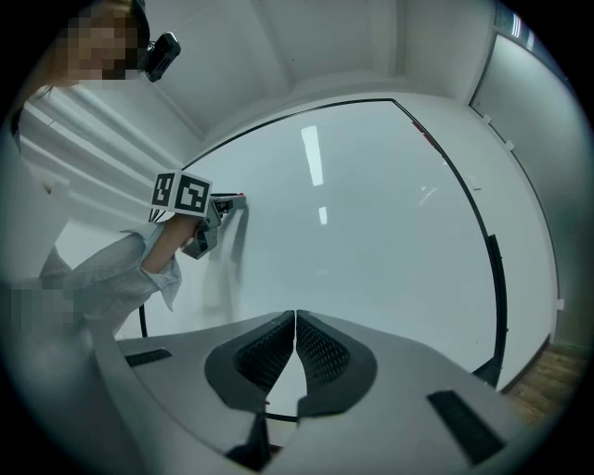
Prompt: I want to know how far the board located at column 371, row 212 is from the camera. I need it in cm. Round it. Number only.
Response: 26

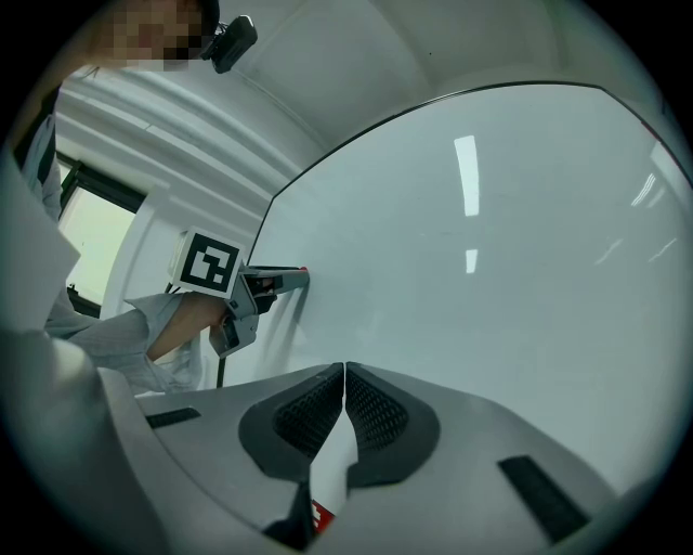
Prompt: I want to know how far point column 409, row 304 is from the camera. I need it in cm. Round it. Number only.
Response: 17

